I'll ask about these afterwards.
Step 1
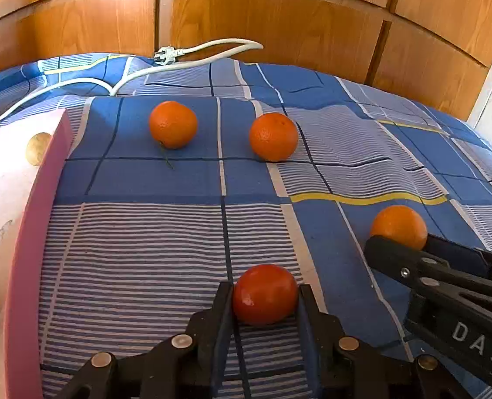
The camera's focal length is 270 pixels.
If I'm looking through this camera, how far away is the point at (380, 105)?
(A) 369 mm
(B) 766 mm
(A)

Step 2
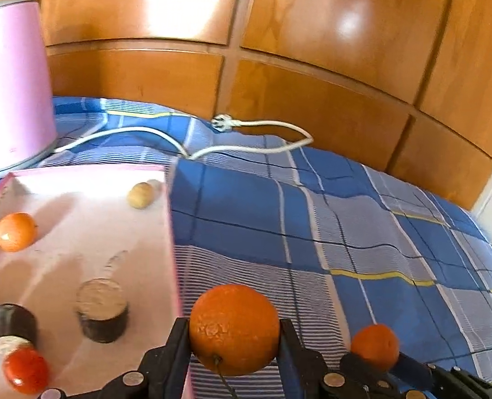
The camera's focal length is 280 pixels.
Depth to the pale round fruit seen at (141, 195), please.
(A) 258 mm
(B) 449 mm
(A)

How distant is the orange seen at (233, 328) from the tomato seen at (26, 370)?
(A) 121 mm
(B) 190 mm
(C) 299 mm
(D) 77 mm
(A)

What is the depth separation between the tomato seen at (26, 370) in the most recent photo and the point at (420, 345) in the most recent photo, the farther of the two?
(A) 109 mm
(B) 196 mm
(A)

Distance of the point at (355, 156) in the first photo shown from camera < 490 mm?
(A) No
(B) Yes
(B)

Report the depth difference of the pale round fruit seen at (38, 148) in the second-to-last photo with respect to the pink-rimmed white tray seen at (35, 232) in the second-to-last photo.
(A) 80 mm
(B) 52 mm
(B)

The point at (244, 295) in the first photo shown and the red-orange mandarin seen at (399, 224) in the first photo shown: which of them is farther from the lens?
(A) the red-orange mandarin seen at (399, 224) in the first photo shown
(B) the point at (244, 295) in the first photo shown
(A)

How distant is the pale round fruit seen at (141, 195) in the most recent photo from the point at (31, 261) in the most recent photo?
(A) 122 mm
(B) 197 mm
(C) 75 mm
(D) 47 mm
(A)

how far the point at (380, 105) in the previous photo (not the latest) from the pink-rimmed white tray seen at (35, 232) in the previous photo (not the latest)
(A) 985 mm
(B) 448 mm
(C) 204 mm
(B)

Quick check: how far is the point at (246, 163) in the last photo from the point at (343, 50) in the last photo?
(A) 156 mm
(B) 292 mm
(B)

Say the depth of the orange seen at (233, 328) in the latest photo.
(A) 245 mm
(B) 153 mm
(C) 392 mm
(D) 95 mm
(D)

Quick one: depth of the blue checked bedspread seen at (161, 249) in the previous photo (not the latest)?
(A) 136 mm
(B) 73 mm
(A)

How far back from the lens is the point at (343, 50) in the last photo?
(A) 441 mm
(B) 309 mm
(A)

